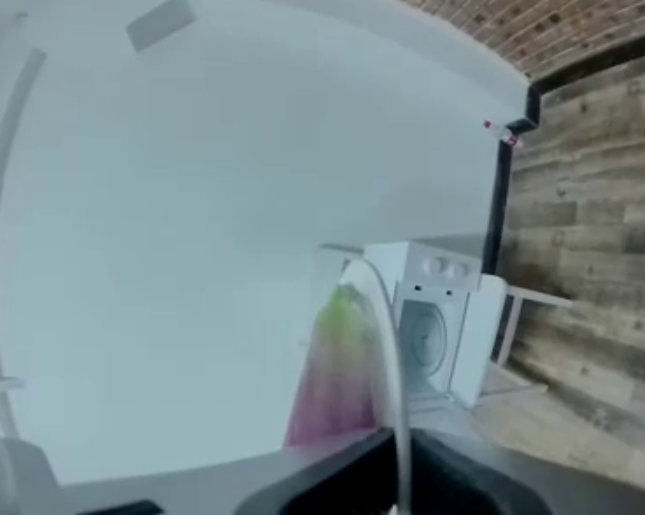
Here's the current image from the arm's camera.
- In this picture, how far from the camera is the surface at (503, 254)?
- Approximately 40.1 in
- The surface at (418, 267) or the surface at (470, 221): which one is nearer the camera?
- The surface at (418, 267)
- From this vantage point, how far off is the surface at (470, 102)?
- Approximately 36.4 in
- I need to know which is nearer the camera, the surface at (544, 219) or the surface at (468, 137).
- The surface at (544, 219)
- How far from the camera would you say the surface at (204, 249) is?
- Approximately 34.0 in
